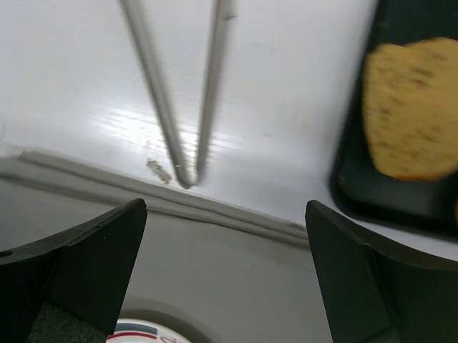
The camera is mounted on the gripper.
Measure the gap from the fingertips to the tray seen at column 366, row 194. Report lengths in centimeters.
17.8
